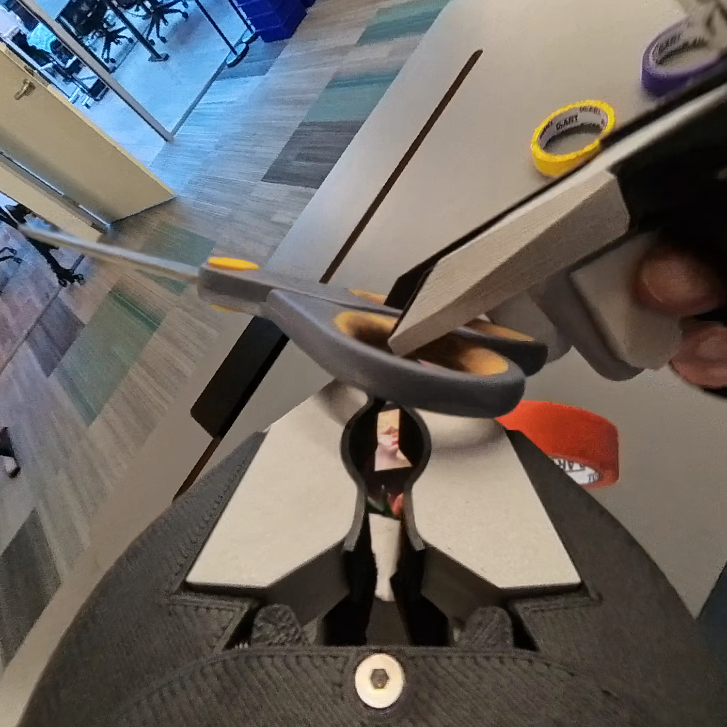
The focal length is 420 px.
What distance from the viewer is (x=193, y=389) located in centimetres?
75.7

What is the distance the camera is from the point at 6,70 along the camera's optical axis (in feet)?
8.540

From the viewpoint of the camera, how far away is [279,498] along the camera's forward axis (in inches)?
3.11

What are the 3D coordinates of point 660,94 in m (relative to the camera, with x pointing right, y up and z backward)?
(0.364, 0.323, -0.504)

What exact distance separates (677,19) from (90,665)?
819 mm

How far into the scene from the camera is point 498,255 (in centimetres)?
10.2

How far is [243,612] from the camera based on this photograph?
60 millimetres

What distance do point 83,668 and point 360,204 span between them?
29.32 inches

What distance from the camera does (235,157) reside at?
119.25 inches

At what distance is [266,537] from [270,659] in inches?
0.89

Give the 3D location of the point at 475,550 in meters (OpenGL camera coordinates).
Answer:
(0.019, -0.032, -0.066)

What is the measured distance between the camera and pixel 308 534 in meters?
0.071

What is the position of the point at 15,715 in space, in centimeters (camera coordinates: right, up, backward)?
(-57.5, -59.0, -69.7)

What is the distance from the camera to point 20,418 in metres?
3.079

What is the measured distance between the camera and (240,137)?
10.287 feet
